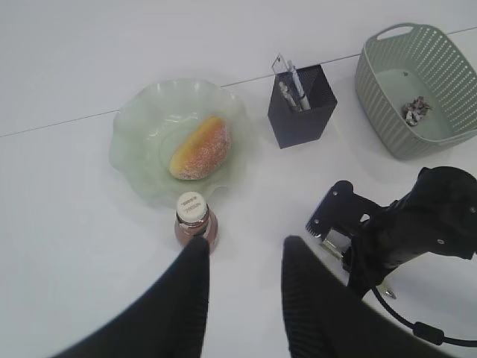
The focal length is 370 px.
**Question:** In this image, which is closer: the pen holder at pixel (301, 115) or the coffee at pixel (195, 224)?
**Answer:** The coffee.

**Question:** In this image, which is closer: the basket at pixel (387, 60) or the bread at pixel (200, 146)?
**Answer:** The bread.

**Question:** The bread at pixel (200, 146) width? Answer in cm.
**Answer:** 6.3 cm.

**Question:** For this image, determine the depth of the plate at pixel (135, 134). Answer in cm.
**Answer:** 58.1 cm.

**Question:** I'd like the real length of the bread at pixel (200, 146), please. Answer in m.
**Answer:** 0.111 m.

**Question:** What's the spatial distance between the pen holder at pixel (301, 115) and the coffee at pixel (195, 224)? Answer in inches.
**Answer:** 8.9 in.

